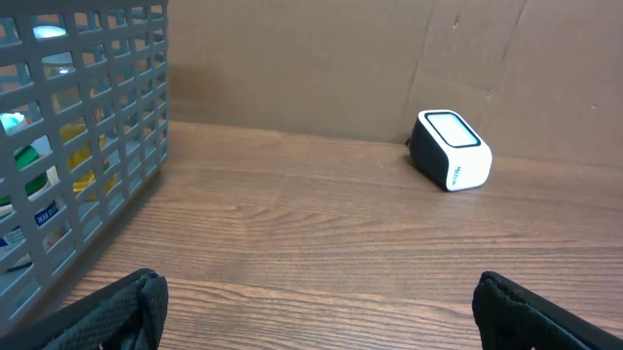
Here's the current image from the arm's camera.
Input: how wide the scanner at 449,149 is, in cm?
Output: 14.6 cm.
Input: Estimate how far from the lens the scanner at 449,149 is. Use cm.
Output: 46.5 cm.
